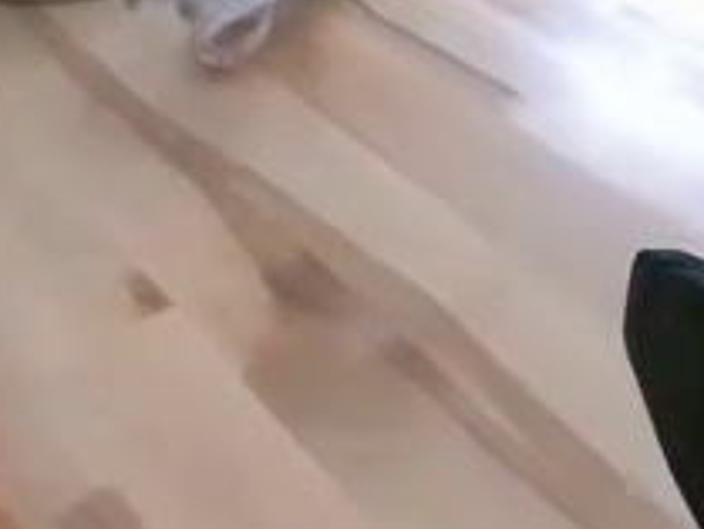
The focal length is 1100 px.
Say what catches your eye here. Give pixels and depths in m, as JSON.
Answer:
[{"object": "pale wooden table", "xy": [530, 200], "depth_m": 0.356}]

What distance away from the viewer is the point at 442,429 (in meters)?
0.298

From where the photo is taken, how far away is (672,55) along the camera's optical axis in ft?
1.321

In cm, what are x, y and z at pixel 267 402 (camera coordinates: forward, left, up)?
(30.6, 2.4, -3.7)

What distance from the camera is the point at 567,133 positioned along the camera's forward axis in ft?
1.237

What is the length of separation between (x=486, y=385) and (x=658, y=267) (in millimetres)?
194

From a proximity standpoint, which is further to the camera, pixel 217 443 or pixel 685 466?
pixel 217 443

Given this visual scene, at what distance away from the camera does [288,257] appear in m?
0.344

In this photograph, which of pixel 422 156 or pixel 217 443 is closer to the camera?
pixel 217 443

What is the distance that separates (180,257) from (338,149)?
0.070 m

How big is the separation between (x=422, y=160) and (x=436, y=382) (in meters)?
0.092

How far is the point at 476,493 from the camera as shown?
28.5 cm

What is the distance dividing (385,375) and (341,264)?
0.045 metres

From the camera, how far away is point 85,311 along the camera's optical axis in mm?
333

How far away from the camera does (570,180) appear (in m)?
0.361

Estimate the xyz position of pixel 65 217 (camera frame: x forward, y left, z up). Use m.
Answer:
(0.364, 0.097, 0.016)

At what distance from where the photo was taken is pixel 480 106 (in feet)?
1.281
